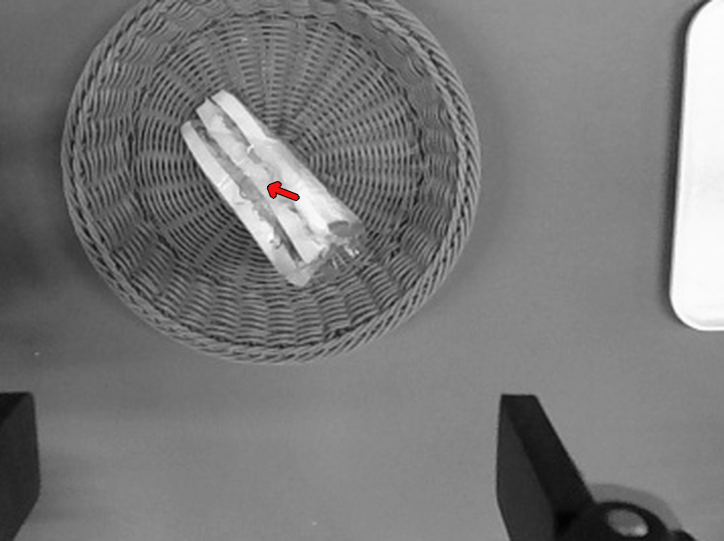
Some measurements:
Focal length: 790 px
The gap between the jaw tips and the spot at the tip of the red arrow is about 35.0 cm.
